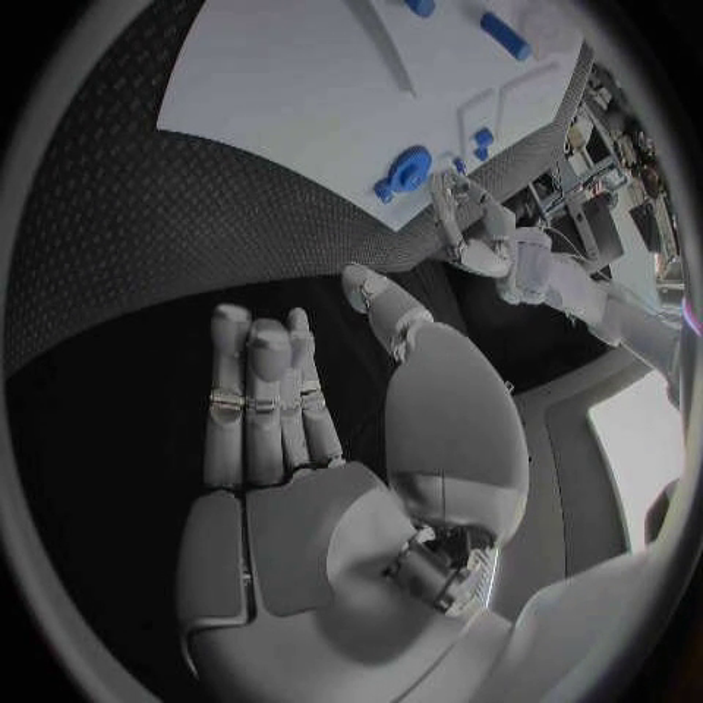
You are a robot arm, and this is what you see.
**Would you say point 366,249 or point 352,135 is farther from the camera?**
point 366,249

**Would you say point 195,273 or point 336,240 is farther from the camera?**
point 336,240

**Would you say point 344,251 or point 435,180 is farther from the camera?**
point 344,251

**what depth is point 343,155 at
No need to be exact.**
6 in

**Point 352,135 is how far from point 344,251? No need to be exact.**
9 in

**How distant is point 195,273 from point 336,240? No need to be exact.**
8 in

